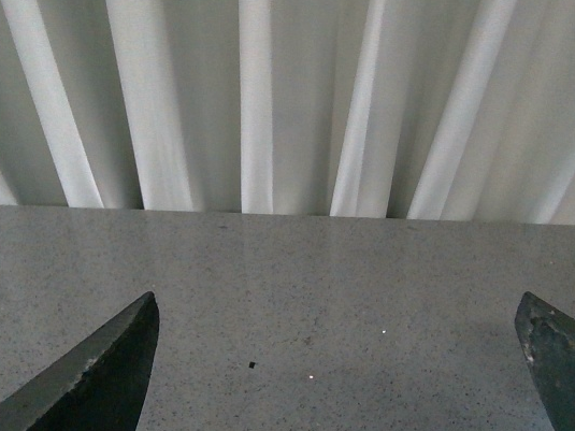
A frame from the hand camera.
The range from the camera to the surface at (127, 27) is 19.9 in.
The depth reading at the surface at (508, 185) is 25.7 in.
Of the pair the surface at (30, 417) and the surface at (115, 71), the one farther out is the surface at (115, 71).
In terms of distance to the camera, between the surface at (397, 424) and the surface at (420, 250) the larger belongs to the surface at (420, 250).
